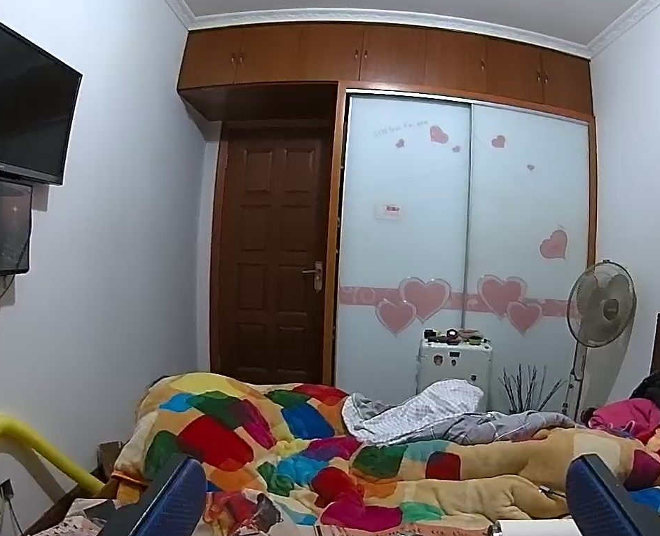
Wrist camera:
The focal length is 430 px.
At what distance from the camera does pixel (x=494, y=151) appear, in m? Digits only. 2.33
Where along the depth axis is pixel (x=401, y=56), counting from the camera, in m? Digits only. 2.35
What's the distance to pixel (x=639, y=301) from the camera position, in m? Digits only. 1.75
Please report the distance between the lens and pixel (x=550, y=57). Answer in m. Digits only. 2.28
